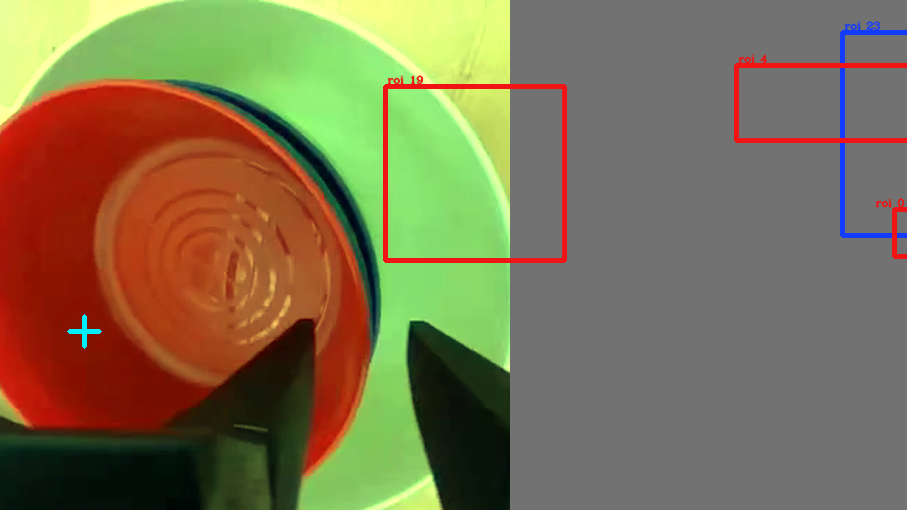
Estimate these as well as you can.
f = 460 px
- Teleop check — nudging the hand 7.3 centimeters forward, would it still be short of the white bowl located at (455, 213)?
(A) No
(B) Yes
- A
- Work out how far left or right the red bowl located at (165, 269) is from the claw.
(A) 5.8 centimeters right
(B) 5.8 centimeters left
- B
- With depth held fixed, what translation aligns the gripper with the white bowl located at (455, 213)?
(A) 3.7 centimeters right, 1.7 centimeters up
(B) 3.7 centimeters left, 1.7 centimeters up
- A
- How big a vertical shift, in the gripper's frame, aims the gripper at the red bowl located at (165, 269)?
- 0.3 centimeters up
